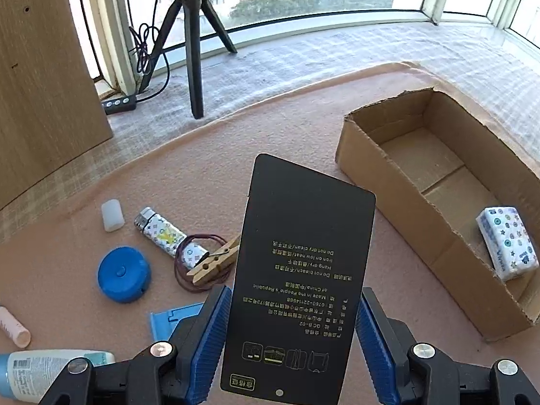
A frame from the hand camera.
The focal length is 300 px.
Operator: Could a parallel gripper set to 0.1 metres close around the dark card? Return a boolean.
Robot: True
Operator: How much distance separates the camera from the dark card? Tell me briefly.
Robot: Looks like 0.116 metres.
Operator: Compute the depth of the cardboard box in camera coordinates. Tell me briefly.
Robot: 0.344 metres, roughly.
